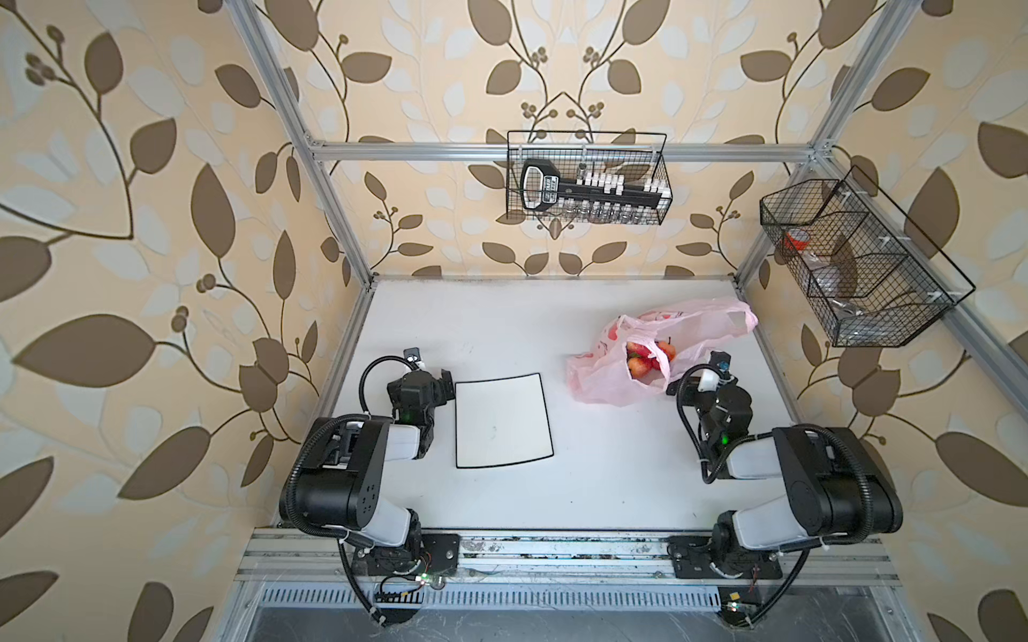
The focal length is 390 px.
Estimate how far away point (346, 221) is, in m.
1.112
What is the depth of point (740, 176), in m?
1.002
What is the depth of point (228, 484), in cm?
72.2
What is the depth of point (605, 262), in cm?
123.0
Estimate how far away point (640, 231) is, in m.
1.140
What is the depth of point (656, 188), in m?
0.838
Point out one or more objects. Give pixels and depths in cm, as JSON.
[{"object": "pink plastic bag", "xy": [645, 348], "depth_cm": 63.3}, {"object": "white square plate black rim", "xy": [494, 426], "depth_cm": 91.2}, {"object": "clear bottle red cap", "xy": [821, 272], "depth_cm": 71.4}, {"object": "black test tube rack", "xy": [542, 189], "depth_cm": 86.5}]
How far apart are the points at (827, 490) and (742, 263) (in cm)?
90.0
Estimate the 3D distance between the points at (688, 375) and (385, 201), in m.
0.869
